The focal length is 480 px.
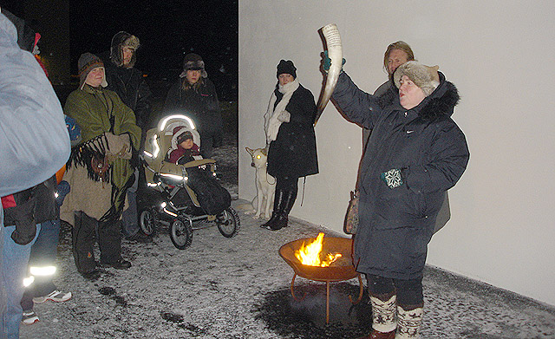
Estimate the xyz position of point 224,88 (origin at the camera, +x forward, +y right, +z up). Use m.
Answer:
(27.00, -2.98, 4.50)

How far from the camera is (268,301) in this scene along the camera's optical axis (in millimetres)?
4297

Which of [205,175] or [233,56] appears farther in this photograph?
[233,56]

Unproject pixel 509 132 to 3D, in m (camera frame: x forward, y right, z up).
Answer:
(4.32, 2.08, 0.33)

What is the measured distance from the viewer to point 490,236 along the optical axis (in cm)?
455

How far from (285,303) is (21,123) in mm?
3530

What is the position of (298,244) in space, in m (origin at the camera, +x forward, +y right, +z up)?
(4.19, 0.18, -0.65)

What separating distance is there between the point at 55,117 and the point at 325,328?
318cm

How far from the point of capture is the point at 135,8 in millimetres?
34219

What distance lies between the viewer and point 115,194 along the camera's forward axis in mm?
4707

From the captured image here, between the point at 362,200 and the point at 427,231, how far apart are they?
0.48m

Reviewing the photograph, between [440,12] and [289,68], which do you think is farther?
[289,68]

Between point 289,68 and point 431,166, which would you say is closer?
point 431,166

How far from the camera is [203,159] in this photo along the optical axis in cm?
565

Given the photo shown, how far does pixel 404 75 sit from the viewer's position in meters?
3.24

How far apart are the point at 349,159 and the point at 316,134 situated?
712 mm

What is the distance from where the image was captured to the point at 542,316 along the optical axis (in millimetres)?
4020

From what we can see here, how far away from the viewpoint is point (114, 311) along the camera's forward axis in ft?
13.3

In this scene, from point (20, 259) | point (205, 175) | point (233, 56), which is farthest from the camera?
point (233, 56)

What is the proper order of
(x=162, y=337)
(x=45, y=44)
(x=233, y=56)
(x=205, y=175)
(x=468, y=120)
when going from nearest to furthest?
(x=162, y=337), (x=468, y=120), (x=205, y=175), (x=233, y=56), (x=45, y=44)

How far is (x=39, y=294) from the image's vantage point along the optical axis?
4.17 m

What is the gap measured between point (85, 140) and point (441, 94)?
10.1 feet

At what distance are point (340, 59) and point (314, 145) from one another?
3.02 metres
